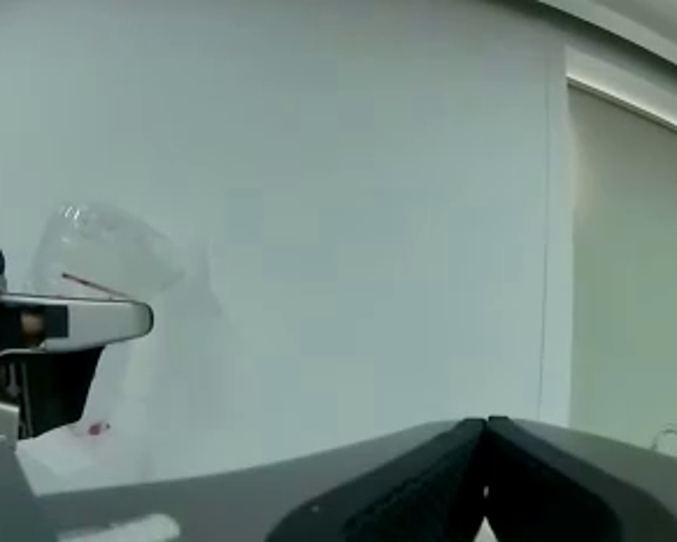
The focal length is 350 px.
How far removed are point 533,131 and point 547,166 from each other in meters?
0.146

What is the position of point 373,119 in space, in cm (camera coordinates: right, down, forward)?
(8.5, -45.8, 103.3)

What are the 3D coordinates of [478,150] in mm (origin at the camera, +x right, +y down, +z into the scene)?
(411, -378, 987)

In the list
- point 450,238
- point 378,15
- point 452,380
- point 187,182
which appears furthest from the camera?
point 378,15

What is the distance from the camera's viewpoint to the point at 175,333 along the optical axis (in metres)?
0.911

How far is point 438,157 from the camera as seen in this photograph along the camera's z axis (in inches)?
38.87

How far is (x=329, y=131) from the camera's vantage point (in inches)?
40.56

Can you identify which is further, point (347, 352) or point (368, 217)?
point (368, 217)

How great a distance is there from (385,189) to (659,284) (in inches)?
45.94

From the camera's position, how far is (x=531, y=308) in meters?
0.846

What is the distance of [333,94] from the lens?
3.512 feet

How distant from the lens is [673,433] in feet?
2.811

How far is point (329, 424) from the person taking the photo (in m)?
0.825

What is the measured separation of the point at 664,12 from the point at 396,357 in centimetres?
198.4

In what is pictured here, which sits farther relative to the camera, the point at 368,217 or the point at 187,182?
the point at 187,182

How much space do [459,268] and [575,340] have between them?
53.0 centimetres

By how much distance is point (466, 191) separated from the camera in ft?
3.116

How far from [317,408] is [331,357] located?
0.122m

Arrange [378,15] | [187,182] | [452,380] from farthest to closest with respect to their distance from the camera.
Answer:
[378,15]
[187,182]
[452,380]

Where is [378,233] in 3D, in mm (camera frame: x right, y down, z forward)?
(100, -97, 934)

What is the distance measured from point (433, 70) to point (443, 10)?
38.4 centimetres

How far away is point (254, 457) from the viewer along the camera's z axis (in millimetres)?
821
